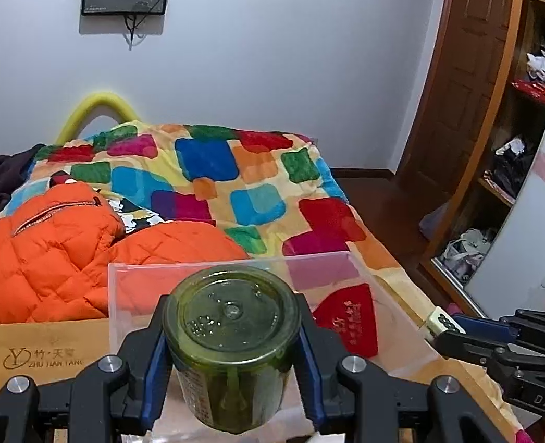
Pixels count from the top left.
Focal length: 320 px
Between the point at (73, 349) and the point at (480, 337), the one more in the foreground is the point at (480, 337).
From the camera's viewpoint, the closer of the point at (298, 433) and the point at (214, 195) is the point at (298, 433).
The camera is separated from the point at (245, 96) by 1.736 metres.
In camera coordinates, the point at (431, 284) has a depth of 1.539 metres.
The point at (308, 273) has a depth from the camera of 0.350 metres.
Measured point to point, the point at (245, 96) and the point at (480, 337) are 1.774 metres apart.
